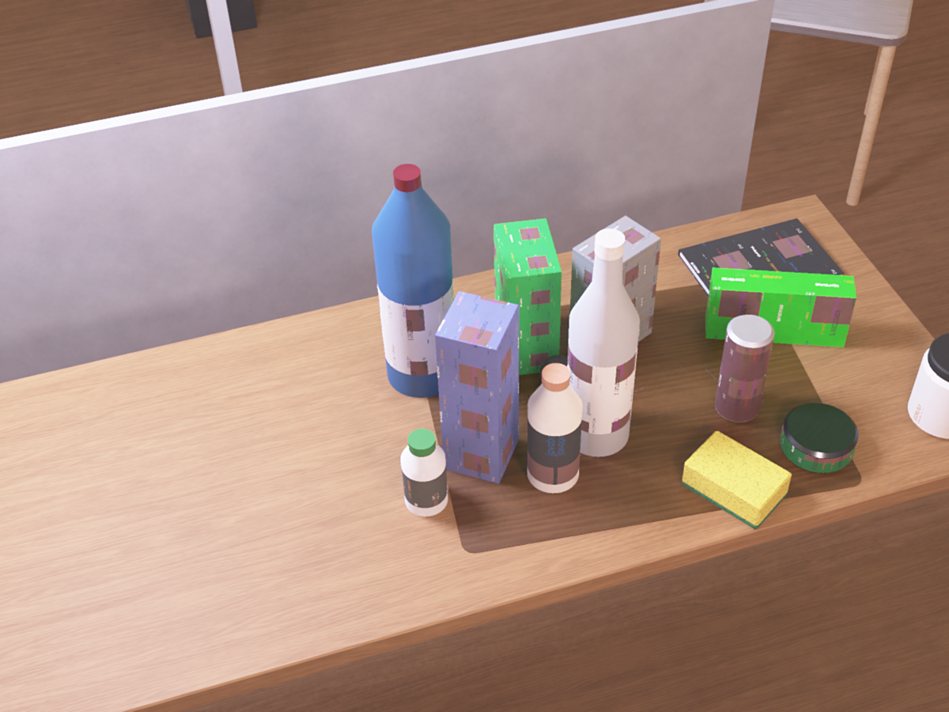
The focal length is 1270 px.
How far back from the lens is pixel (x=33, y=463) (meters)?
1.49
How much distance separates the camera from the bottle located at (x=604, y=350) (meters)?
1.35
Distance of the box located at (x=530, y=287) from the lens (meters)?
1.47
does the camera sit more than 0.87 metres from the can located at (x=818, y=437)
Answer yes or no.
Yes
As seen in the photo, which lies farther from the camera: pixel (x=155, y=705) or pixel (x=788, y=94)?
pixel (x=788, y=94)
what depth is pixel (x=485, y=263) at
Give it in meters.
1.99
